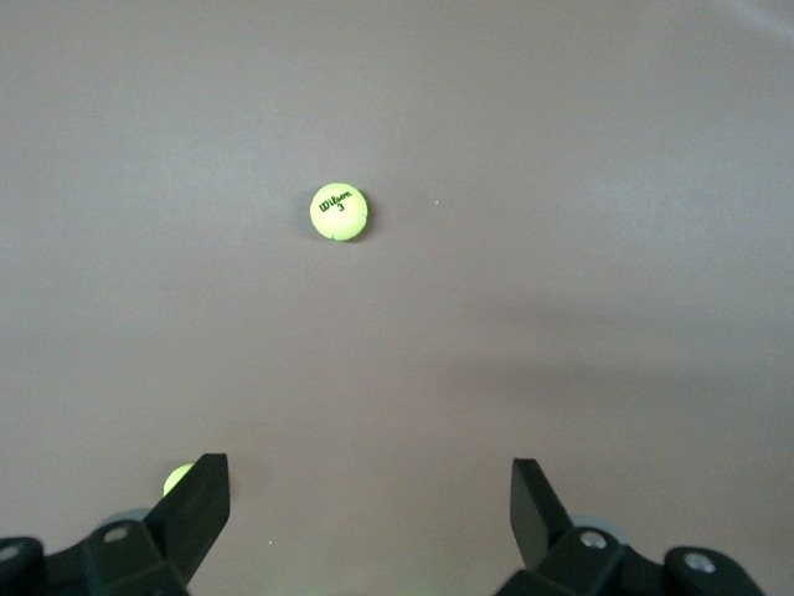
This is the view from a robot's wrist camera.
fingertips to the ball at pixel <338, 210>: 43.1 cm.
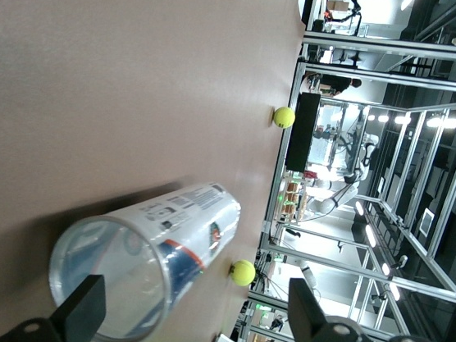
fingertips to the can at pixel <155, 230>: 4.7 cm.
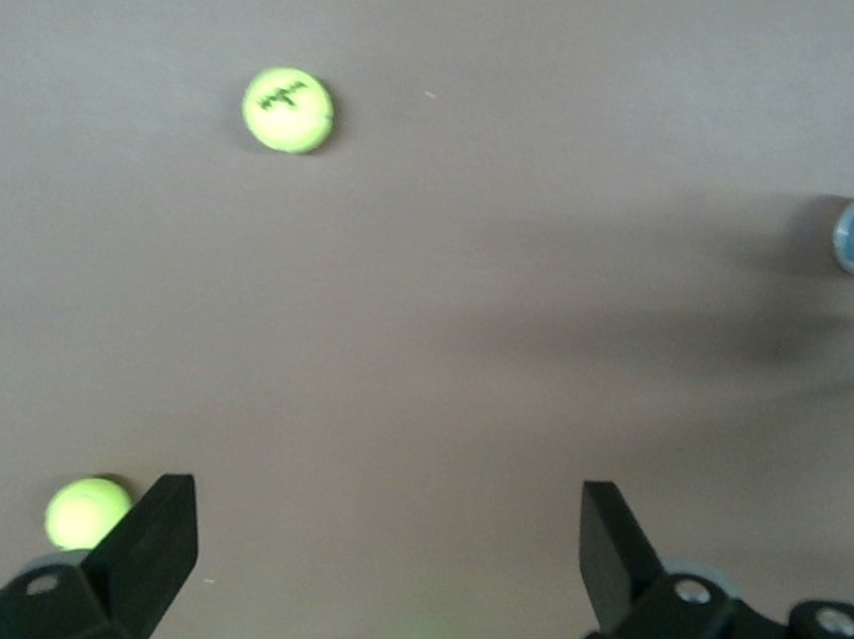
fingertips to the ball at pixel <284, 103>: 41.4 cm.
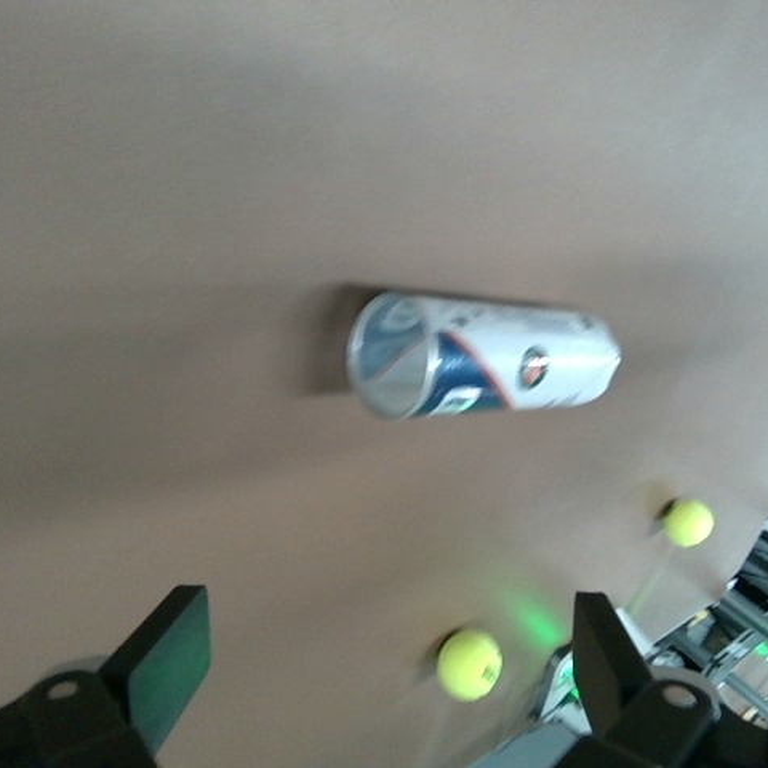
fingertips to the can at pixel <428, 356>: 19.9 cm.
